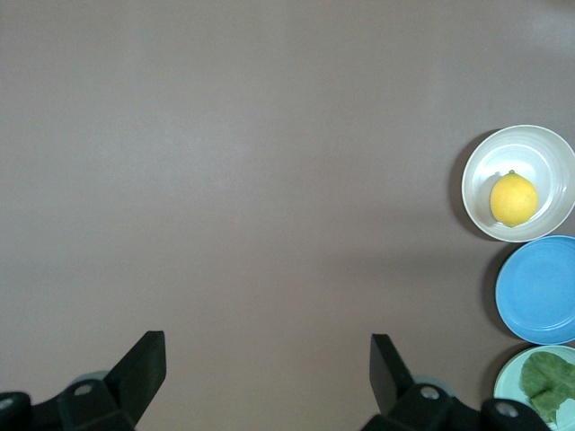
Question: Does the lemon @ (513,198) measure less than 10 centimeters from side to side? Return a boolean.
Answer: True

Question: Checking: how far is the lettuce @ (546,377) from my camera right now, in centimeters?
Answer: 62.4 centimeters

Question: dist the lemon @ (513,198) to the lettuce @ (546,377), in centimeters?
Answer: 34.5 centimeters

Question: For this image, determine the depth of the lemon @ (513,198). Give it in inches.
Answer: 21.6 inches

